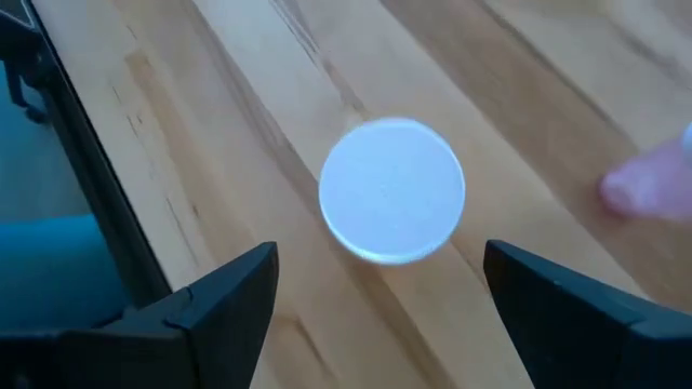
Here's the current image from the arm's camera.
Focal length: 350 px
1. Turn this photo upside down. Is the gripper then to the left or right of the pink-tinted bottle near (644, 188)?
right
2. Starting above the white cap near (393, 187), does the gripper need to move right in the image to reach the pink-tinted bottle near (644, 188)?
yes
